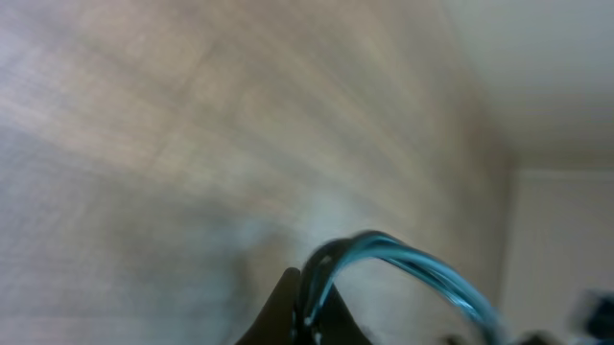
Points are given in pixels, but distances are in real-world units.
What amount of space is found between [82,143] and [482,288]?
76.3 cm

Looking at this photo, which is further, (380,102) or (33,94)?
(380,102)

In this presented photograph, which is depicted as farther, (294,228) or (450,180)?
(450,180)

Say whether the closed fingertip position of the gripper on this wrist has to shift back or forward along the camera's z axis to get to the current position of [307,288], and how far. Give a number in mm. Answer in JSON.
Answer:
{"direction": "back", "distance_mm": 17}

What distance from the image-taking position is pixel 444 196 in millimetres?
506

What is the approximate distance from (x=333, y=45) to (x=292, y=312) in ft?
0.923

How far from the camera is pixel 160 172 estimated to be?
0.191 metres

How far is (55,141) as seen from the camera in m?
0.154

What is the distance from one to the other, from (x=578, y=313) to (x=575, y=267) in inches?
4.16

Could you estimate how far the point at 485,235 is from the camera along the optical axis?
677 millimetres

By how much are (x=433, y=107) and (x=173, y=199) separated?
1.312 feet

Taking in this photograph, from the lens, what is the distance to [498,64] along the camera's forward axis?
1.821ft

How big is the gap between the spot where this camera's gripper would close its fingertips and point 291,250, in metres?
0.178

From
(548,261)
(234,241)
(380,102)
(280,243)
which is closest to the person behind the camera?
(234,241)

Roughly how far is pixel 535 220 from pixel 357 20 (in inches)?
32.39

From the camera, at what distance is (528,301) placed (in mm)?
794

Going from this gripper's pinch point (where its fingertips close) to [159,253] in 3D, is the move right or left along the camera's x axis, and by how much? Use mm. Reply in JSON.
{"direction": "left", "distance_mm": 91}

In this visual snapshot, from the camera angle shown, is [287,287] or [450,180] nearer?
[287,287]

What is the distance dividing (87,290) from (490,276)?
0.795 m

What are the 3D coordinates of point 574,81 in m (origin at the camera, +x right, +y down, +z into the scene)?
(0.470, -0.161, 0.543)

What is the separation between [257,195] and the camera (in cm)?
24.3

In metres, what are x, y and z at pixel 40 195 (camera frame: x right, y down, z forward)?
(-0.131, 0.011, 0.151)

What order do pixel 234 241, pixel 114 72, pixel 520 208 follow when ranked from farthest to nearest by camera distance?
pixel 520 208 → pixel 234 241 → pixel 114 72

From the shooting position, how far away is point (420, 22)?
0.428 m

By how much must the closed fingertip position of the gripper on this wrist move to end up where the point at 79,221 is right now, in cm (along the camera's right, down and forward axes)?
(-11.9, -0.8, 6.7)

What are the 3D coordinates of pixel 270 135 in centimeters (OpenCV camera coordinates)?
(-3.0, -3.0, 25.0)

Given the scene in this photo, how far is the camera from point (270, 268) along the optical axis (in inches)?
10.00
